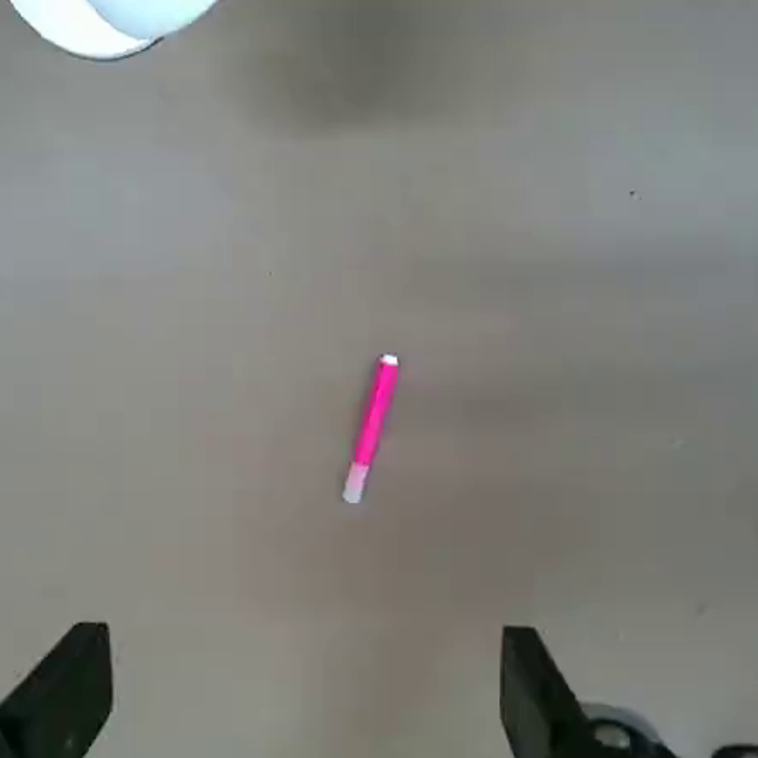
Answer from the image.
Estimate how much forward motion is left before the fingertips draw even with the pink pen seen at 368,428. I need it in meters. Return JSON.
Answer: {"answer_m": 0.411}
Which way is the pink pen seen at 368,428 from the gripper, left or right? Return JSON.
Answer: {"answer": "right"}
